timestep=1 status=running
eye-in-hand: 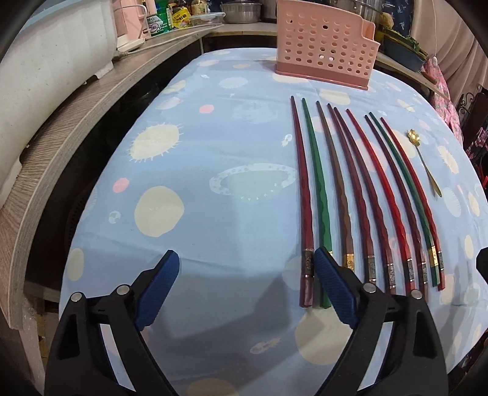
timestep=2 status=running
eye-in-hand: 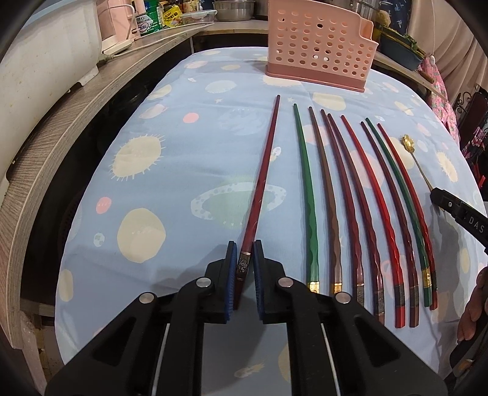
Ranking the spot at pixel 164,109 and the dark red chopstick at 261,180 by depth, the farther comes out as the spot at pixel 164,109.
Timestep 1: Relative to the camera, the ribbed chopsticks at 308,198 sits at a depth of fourteen centimetres.
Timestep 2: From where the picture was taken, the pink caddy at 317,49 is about twenty centimetres away.
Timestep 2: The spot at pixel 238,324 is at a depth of ten centimetres.
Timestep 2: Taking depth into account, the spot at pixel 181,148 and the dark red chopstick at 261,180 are nine centimetres apart.
